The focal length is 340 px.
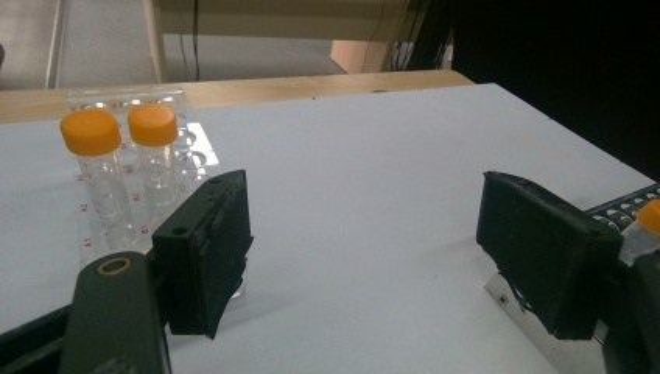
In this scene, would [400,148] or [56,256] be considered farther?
[400,148]

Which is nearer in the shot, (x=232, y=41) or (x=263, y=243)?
(x=263, y=243)

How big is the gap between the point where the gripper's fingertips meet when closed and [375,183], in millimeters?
239

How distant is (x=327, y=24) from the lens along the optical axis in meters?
1.59

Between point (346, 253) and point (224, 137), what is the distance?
180mm

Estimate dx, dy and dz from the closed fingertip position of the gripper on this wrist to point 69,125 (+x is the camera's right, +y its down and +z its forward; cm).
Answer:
(-11.8, -3.3, 2.6)

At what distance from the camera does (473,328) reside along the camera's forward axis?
0.25m

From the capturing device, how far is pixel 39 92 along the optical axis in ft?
1.26

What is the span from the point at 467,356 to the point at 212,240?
0.22 meters

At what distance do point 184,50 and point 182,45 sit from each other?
0.226 feet

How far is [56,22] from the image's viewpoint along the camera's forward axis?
199.3 cm

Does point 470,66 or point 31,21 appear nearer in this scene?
point 470,66

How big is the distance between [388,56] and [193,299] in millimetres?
1960

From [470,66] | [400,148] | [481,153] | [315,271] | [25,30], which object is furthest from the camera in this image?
[25,30]

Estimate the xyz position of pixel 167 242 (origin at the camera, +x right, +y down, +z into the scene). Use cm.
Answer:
(-3.1, 1.1, 6.5)

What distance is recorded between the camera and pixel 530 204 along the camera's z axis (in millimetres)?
81

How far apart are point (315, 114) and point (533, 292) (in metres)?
0.37

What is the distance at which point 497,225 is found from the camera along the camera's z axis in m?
0.09

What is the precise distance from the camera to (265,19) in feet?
4.80

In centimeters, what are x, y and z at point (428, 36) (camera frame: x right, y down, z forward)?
(43.7, -66.2, 148.0)

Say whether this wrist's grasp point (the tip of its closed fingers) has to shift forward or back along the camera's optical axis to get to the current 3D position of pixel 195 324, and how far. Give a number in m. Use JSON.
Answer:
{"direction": "back", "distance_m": 0.044}

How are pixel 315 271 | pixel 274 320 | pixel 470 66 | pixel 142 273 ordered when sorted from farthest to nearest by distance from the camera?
pixel 470 66 → pixel 315 271 → pixel 274 320 → pixel 142 273

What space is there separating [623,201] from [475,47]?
1299 millimetres

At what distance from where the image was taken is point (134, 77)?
5.566 feet

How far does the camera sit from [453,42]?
1.49 metres

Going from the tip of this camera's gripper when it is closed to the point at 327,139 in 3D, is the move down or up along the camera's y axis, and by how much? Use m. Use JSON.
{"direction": "up", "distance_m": 0.062}

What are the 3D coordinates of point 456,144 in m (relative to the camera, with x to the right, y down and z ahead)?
(0.167, -0.056, 0.442)
